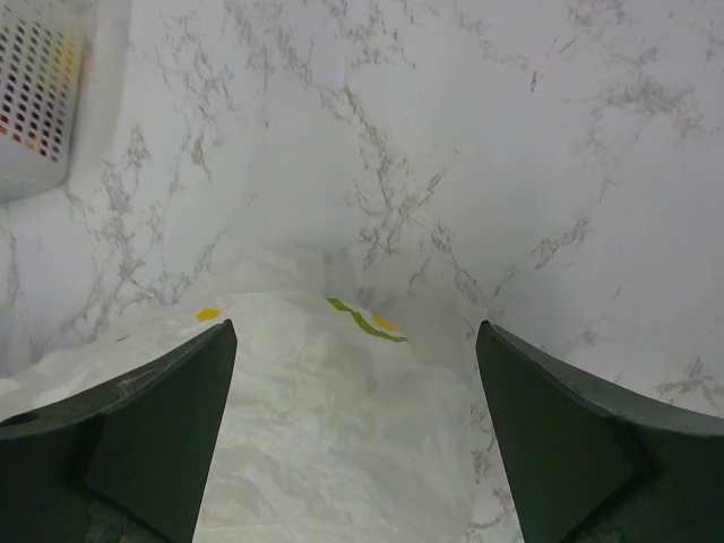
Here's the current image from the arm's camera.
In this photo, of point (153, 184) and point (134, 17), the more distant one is point (134, 17).
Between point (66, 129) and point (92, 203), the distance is 92mm.
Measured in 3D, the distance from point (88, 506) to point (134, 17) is 548mm.
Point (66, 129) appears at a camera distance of 456mm.
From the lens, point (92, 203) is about 436mm away.
